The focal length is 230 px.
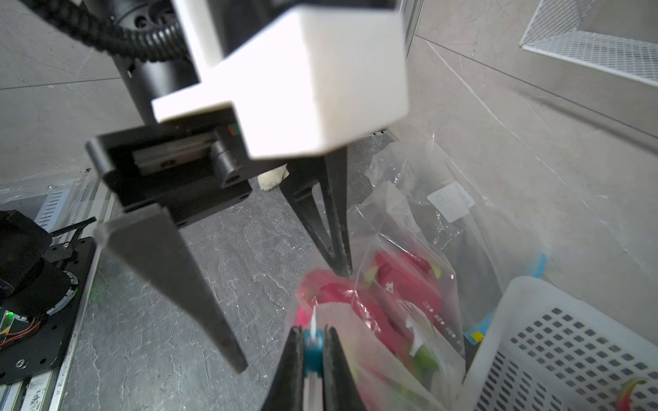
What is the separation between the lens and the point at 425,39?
0.550m

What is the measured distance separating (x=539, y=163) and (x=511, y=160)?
0.137ft

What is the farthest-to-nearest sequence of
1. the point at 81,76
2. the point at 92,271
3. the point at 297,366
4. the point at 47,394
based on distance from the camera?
the point at 81,76 > the point at 92,271 > the point at 47,394 > the point at 297,366

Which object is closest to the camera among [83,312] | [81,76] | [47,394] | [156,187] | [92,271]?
[156,187]

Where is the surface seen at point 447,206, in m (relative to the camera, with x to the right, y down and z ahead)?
(0.209, 0.001, 0.370)

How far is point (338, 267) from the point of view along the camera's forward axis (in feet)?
0.457

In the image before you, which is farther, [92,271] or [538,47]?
[92,271]

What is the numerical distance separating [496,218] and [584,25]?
0.977 feet

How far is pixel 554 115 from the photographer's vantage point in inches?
14.14

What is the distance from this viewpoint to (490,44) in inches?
16.62

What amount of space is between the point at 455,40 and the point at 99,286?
2.570 feet

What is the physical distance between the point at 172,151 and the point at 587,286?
57.2cm

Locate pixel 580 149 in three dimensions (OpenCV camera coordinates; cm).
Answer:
(38.8, -7.8, 33.8)

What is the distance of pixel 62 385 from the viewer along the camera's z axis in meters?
0.281

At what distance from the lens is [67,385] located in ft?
0.923

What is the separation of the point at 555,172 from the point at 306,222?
0.458m

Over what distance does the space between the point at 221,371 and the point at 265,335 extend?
0.065 meters

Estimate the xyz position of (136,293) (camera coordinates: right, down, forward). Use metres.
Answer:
(-0.279, 0.126, 0.357)

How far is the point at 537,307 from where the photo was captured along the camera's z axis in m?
0.271

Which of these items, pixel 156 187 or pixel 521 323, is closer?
pixel 156 187

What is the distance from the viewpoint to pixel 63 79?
1.397ft

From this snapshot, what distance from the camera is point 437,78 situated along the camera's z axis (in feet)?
1.771

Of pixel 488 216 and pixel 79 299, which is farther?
pixel 488 216
